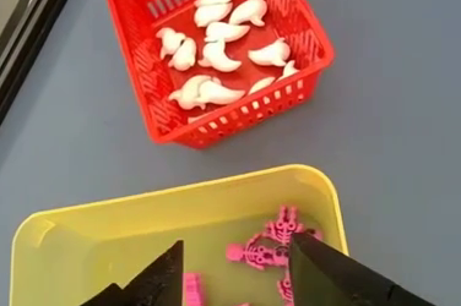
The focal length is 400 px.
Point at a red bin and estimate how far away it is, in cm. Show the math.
Location: (287, 20)
Edges: (126, 65), (308, 5)
Span in pixels = sqrt((308 - 126)^2 + (65 - 5)^2) = 192 px
Real span ≈ 11.5 cm
Depth = focal length * real span / span in pixels = 400 * 11.5 / 192 = 24.0 cm
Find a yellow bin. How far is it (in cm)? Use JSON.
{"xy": [70, 244], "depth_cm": 26.8}
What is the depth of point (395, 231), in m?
0.229
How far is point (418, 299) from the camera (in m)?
0.067
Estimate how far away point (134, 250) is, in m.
0.278
